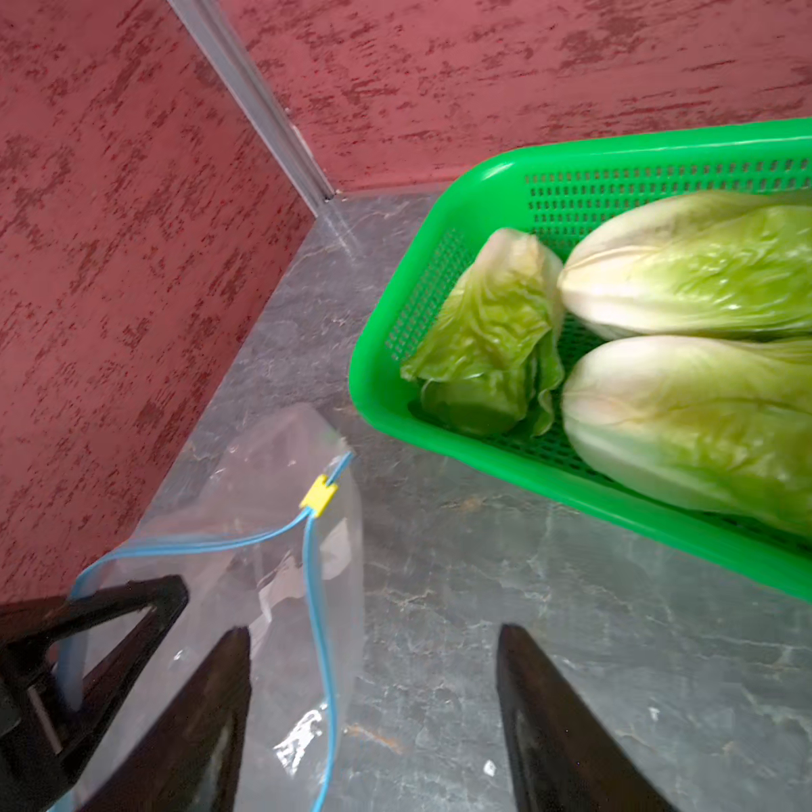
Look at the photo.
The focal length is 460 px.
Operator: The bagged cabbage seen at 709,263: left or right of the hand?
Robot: From what I can see, right.
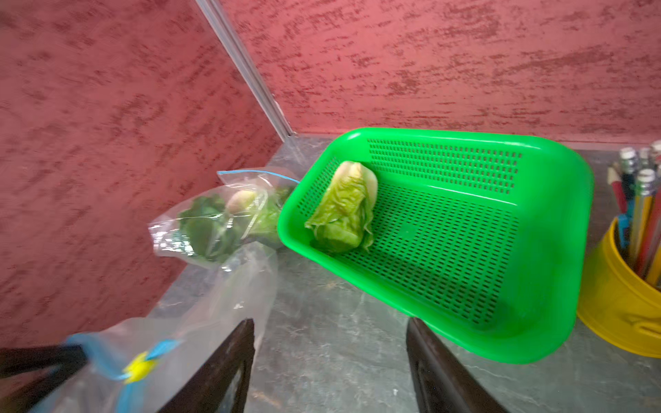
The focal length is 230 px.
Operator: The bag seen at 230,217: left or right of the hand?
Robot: From what I can see, left.
